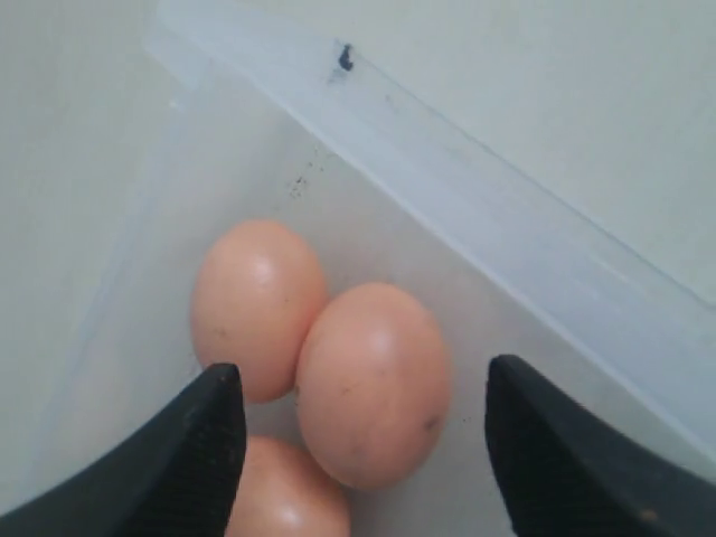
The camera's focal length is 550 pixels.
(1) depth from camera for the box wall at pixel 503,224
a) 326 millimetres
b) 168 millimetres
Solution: b
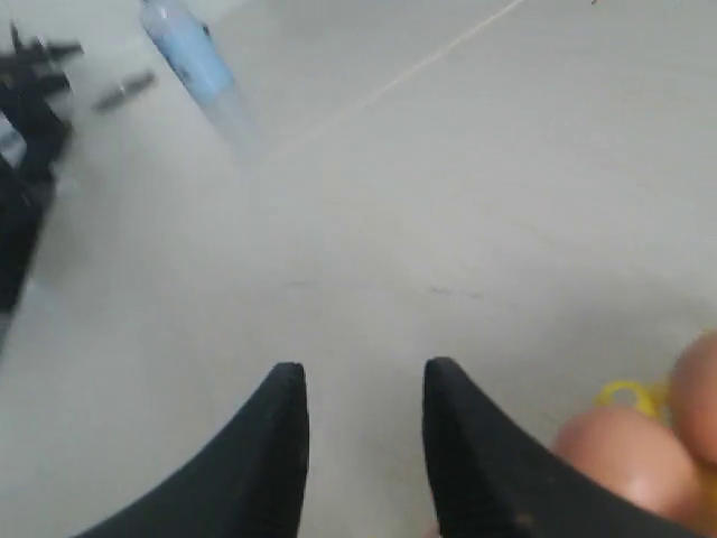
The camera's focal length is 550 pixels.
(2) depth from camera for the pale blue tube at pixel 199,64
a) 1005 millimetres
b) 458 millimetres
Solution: a
